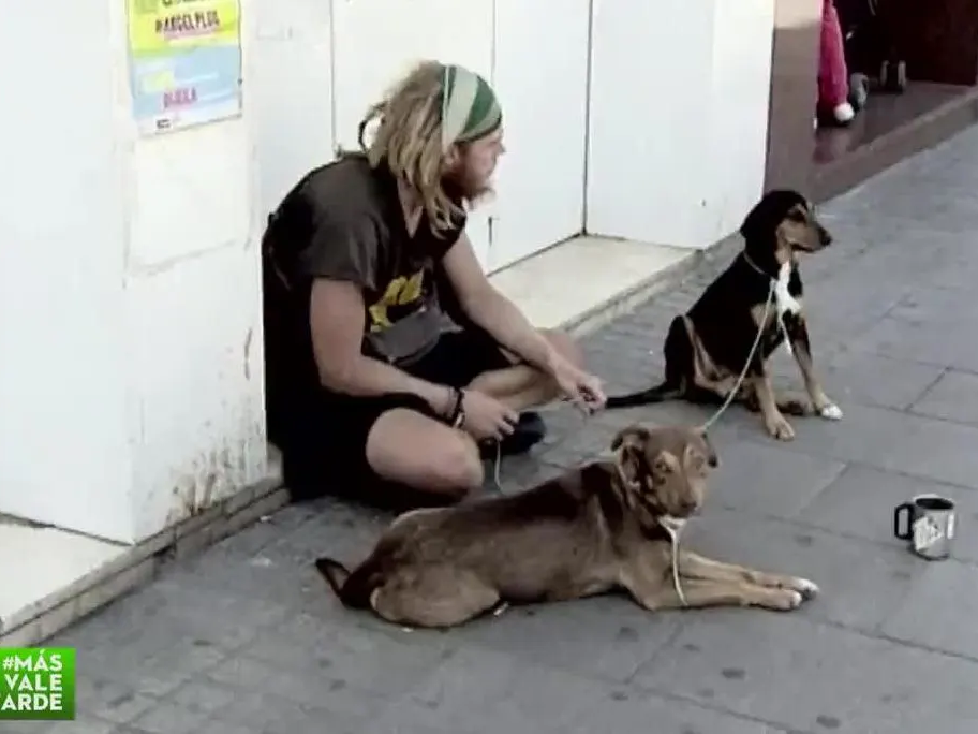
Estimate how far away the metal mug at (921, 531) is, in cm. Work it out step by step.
Endpoints: (929, 493), (929, 560)
True span ~ 16.9 cm
Apparent span = 560 - 493 = 67 px
Focal length ~ 1720 px
Distance = focal length * true span / apparent span = 1720 * 16.9 / 67 = 433.9 cm
